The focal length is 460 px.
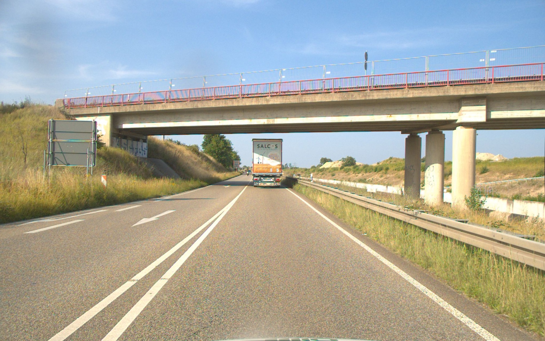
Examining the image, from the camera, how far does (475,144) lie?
28.4 metres

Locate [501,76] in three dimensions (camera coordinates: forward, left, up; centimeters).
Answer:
(2681, -1312, 506)

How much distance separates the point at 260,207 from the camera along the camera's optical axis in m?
19.5

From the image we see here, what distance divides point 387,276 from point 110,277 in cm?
399

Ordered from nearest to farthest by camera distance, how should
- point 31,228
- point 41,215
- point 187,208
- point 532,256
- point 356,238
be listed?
point 532,256
point 356,238
point 31,228
point 41,215
point 187,208

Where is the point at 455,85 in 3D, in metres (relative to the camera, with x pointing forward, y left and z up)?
(27.78, -10.82, 4.71)

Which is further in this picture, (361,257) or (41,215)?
(41,215)

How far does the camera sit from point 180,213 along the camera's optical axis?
16478 mm

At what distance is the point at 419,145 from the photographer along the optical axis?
38.6 meters

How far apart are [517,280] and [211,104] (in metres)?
32.3

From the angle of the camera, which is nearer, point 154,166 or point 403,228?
point 403,228

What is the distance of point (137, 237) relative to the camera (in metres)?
10.4

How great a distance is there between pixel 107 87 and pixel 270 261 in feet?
128

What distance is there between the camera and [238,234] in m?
11.1

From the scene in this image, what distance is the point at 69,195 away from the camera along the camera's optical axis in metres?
17.8

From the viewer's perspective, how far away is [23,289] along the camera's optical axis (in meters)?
5.85

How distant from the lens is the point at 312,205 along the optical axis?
2059cm

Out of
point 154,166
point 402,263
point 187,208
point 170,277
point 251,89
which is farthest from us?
point 154,166

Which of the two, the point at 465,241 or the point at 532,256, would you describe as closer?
the point at 532,256

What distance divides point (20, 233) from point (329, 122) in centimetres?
2459

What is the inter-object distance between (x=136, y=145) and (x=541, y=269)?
49.0 m

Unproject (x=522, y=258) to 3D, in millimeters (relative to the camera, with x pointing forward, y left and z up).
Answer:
(5716, -3060, -1074)

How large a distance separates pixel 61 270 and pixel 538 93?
89.8ft
